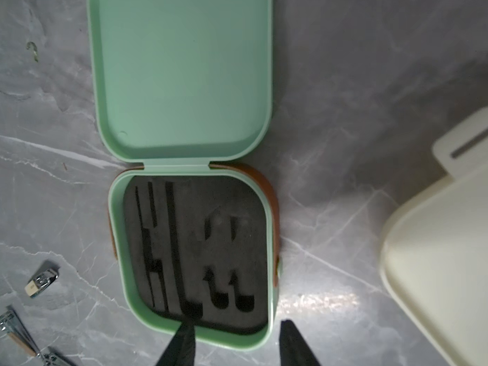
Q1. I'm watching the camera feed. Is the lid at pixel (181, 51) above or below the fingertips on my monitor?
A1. The lid at pixel (181, 51) appears above the fingertips in the image.

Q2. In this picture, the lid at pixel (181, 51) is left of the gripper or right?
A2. Measured against the claw, the lid at pixel (181, 51) lies left.

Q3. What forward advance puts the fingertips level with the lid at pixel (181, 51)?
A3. Looking down the gripper's axis, the fingertips are behind the lid at pixel (181, 51) by 0.094 metres.

